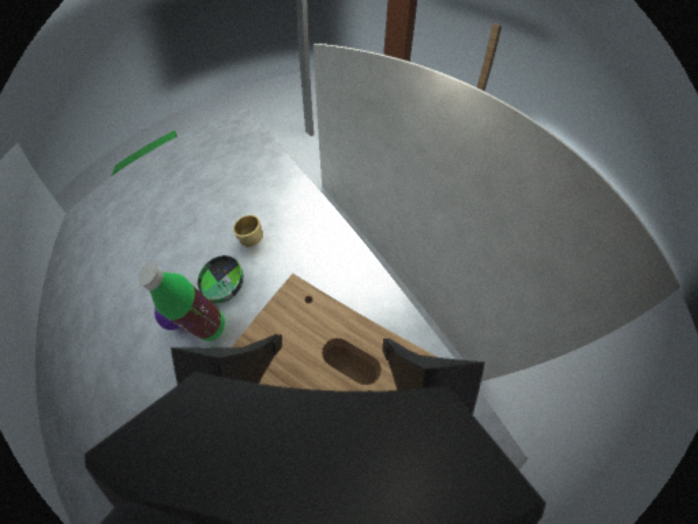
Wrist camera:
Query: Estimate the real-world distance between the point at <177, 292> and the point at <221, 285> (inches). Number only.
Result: 6
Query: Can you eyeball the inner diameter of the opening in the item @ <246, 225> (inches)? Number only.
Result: 2
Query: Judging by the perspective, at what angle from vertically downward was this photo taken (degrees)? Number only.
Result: 33
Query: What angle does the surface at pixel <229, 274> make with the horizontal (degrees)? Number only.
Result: 1
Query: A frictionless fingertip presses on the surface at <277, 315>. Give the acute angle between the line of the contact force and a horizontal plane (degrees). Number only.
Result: 90
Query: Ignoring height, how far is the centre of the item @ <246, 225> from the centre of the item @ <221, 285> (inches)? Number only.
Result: 4
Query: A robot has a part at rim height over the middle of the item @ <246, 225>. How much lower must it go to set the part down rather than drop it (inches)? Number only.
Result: 1
